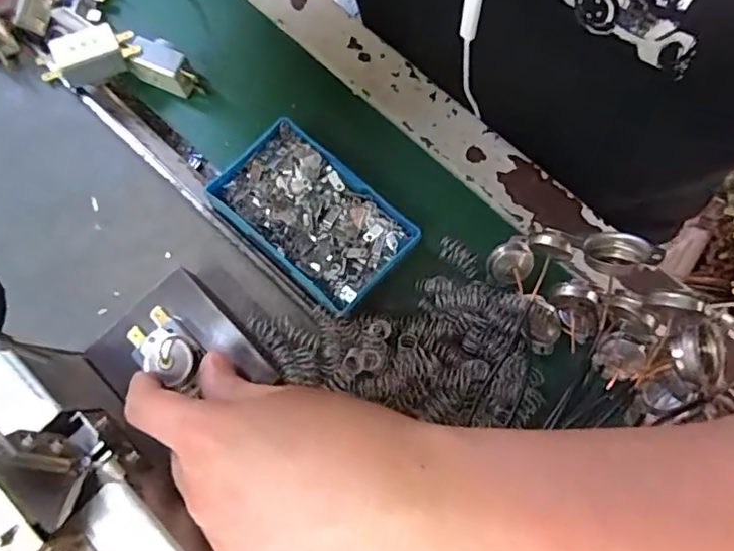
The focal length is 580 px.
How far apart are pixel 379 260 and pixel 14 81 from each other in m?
0.245

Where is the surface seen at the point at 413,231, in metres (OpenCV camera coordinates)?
(0.027, -0.026, 0.344)

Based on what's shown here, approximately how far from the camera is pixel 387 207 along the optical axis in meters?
0.349

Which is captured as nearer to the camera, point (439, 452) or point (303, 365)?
point (439, 452)

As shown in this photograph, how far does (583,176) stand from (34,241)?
32.1 cm

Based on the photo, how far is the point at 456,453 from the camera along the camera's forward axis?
0.200 meters

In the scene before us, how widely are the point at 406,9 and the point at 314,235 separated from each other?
0.484ft

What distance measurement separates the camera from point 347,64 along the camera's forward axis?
392 millimetres

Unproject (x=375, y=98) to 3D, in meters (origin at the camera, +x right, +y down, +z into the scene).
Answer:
(0.005, -0.117, 0.386)

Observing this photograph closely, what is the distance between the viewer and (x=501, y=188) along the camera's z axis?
1.201ft

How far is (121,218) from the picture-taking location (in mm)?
344

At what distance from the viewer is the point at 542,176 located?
36.7 centimetres

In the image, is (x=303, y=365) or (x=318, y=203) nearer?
(x=303, y=365)

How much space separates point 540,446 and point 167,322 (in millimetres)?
193

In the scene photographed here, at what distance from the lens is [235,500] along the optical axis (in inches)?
8.24

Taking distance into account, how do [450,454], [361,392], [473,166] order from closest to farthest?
[450,454]
[361,392]
[473,166]

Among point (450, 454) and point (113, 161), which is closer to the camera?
point (450, 454)

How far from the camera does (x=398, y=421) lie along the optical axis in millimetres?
209

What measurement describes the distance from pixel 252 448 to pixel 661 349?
0.180 meters

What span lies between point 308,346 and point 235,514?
11.4cm

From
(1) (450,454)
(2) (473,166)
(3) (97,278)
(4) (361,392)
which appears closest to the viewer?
(1) (450,454)

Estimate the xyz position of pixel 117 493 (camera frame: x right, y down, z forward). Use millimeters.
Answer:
(-100, 87, 233)

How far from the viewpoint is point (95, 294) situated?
331 millimetres
